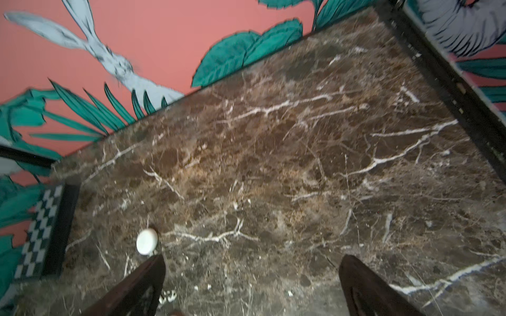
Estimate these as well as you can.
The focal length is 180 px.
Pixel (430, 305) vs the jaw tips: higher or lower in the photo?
Lower

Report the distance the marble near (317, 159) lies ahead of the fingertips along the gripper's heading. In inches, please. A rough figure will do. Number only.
9

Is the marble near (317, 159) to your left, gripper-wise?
No

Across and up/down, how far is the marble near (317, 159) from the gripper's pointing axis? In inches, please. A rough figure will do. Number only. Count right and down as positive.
(5, 2)

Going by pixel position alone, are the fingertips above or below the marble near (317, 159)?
Below

